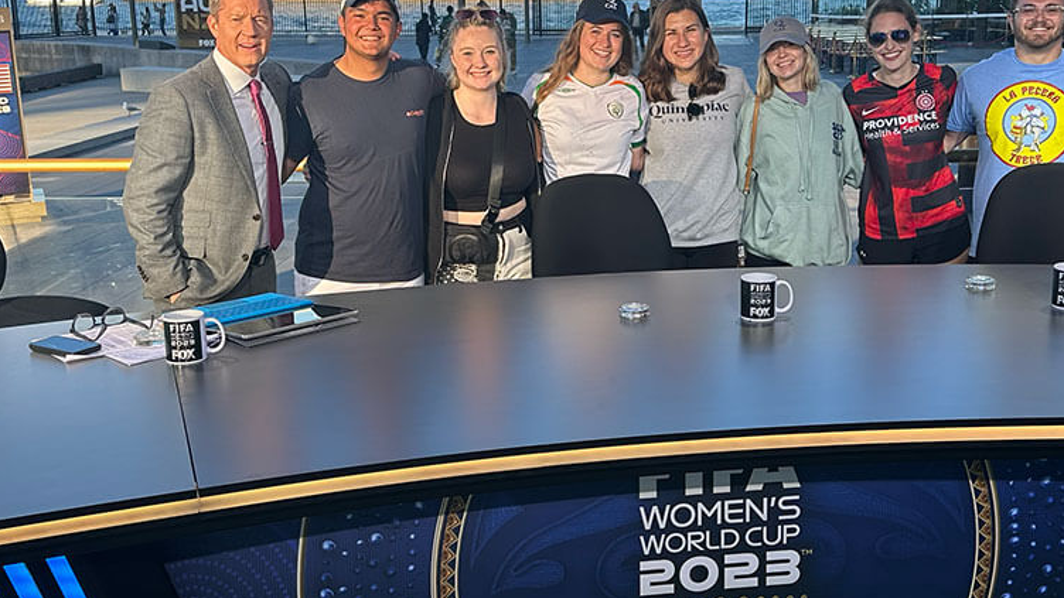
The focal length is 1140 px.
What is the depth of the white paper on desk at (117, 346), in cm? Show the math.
Endpoints: (71, 332), (164, 358)
True size ~ 19.7 cm
Apparent size = sqrt((164 - 71)**2 + (358 - 332)**2) = 97 px
Distance = focal length * true size / apparent size = 1140 * 19.7 / 97 = 231.5 cm
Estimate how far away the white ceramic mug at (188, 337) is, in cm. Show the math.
Endpoints: (161, 337), (226, 337)
True size ~ 12.7 cm
Apparent size = 226 - 161 = 65 px
Distance = focal length * true size / apparent size = 1140 * 12.7 / 65 = 222.7 cm
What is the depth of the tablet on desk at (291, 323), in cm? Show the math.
Endpoints: (227, 339), (356, 309)
True size ~ 28.8 cm
Apparent size = sqrt((356 - 227)**2 + (339 - 309)**2) = 132 px
Distance = focal length * true size / apparent size = 1140 * 28.8 / 132 = 248.7 cm
